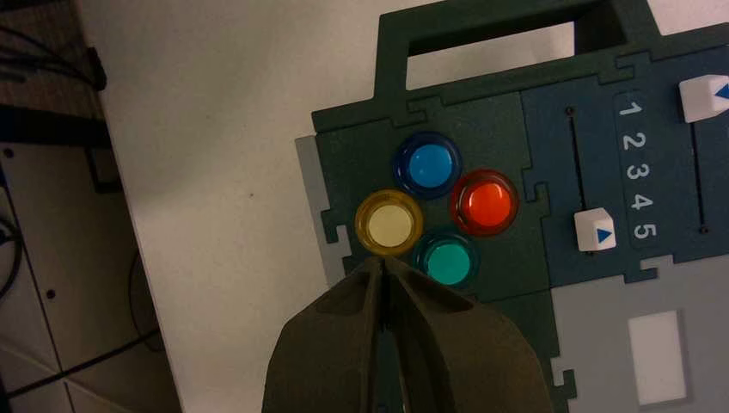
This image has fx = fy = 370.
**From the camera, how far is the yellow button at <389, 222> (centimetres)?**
17.3

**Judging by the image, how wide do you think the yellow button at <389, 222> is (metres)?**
0.033

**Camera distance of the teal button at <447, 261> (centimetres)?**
17.3

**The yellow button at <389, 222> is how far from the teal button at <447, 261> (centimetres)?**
3.4

